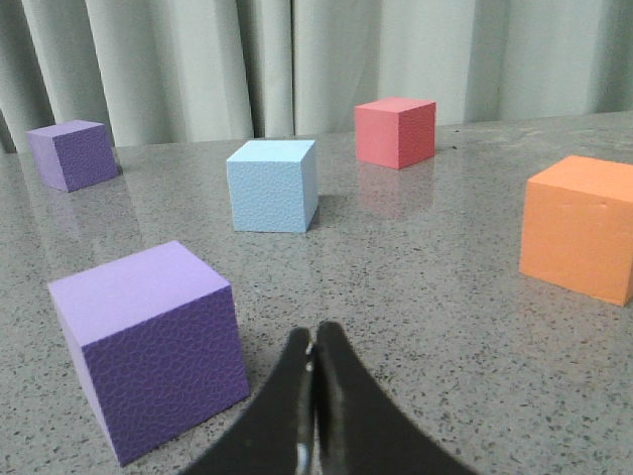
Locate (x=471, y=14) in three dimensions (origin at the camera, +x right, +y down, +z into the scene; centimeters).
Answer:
(19.1, -27.5, 61.4)

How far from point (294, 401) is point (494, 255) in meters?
0.284

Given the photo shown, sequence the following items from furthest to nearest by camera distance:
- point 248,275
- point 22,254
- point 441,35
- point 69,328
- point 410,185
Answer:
point 441,35 → point 410,185 → point 22,254 → point 248,275 → point 69,328

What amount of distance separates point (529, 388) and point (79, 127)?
503mm

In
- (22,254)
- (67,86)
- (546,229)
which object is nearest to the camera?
(546,229)

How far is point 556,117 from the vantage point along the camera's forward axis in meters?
0.660

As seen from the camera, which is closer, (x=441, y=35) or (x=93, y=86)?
(x=441, y=35)

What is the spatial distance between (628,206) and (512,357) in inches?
3.81

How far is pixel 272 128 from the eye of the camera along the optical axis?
684mm

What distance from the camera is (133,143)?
699 mm

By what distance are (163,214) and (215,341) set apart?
267mm

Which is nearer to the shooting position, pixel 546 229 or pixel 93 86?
pixel 546 229

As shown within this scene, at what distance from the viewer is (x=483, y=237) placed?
364mm

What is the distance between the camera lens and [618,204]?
257 mm

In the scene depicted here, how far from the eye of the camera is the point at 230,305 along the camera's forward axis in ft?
0.689

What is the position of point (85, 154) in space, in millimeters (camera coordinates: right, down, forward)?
(-246, -88, 528)

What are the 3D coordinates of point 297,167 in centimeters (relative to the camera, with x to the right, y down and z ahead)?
(-1.4, -5.2, 37.1)

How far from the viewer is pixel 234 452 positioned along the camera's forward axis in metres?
0.068

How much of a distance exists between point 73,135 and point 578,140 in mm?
546

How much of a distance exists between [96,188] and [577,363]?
47.5 cm

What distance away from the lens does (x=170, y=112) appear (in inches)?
27.93

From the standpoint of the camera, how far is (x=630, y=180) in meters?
0.277

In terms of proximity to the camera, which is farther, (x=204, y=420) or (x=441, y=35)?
(x=441, y=35)
